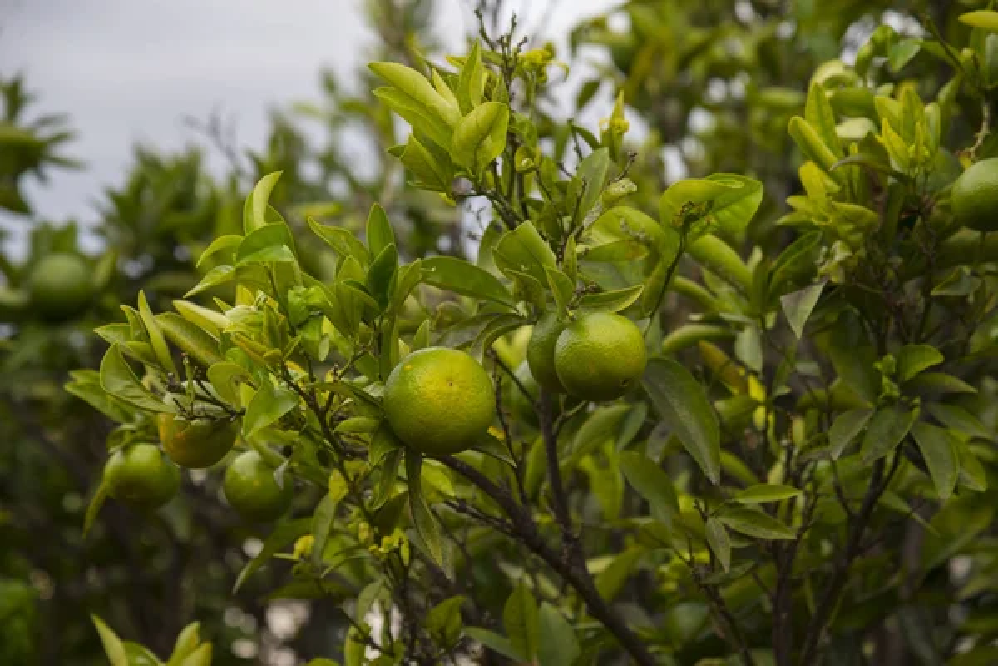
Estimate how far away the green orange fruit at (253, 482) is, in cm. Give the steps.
Edges: (256, 451), (256, 523)
Physical span ≈ 5.1 cm
Apparent span = 523 − 451 = 72 px
Focal length ≈ 3080 px
Distance = focal length × physical span / apparent span = 3080 × 5.1 / 72 = 218.2 cm
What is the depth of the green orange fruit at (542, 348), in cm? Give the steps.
Edges: (549, 311), (549, 392)
Physical span ≈ 5.3 cm
Apparent span = 392 − 311 = 81 px
Distance = focal length × physical span / apparent span = 3080 × 5.3 / 81 = 201.5 cm
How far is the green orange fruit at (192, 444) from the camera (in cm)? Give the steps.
Edges: (157, 432), (236, 437)
Physical span ≈ 5.2 cm
Apparent span = √((236 − 157)² + (437 − 432)²) = 79 px
Distance = focal length × physical span / apparent span = 3080 × 5.2 / 79 = 202.7 cm
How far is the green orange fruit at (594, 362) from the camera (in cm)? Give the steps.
Edges: (553, 356), (647, 356)
Physical span ≈ 6.0 cm
Apparent span = 647 − 553 = 94 px
Distance = focal length × physical span / apparent span = 3080 × 6.0 / 94 = 196.6 cm
